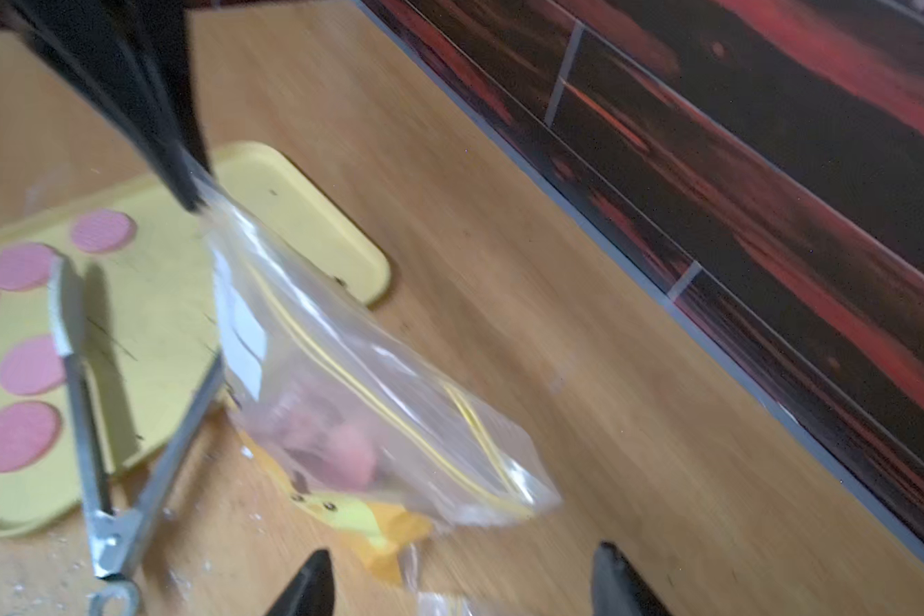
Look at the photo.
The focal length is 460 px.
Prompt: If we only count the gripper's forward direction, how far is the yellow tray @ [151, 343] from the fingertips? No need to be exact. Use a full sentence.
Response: The fingertips would come level with the yellow tray after a forward move of 23 centimeters.

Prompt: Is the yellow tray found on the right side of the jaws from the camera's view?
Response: no

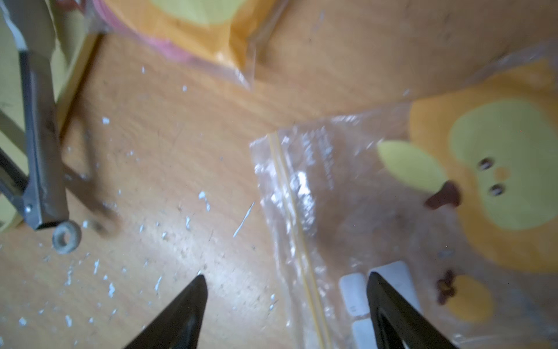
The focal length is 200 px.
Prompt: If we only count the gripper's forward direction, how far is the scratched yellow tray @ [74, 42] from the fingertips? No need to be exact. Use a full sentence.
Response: The fingertips would come level with the scratched yellow tray after a forward move of 16 centimeters.

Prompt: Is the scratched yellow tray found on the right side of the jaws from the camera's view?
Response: no

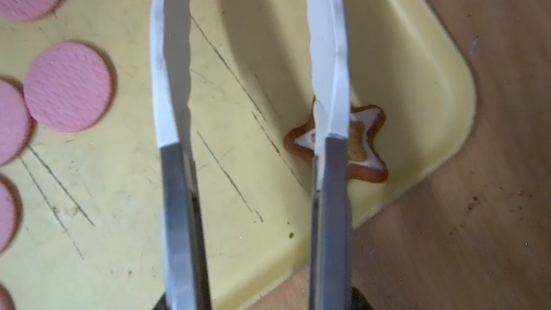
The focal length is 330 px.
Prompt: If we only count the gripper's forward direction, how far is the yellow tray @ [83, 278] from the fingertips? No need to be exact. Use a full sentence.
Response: The fingertips would come level with the yellow tray after a forward move of 5 centimeters.

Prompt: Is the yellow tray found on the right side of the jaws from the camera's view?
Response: no

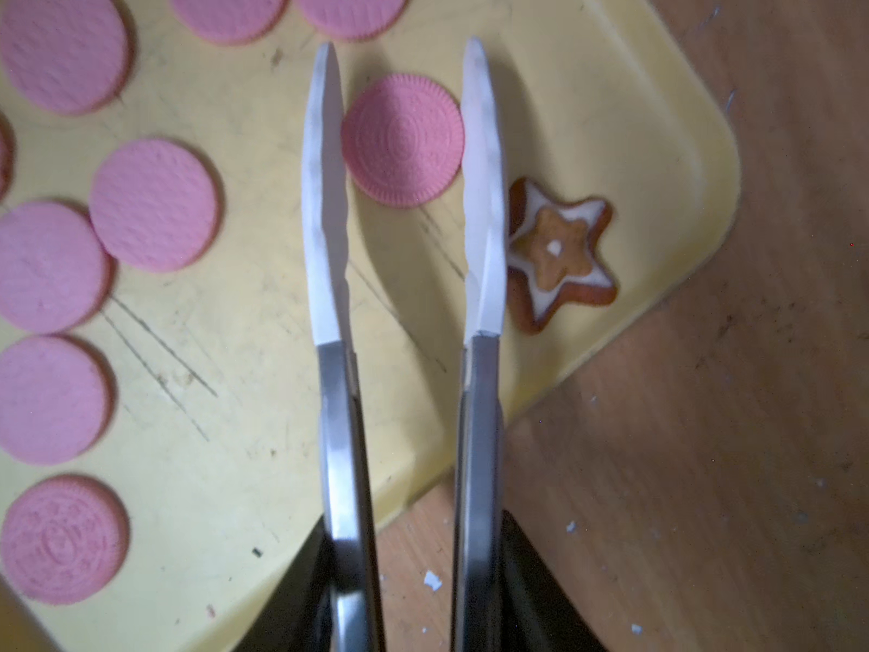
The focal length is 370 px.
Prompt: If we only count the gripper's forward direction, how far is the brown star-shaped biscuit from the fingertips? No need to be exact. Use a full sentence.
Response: The fingertips would come level with the brown star-shaped biscuit after a forward move of 5 centimeters.

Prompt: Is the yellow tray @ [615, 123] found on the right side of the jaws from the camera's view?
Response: yes

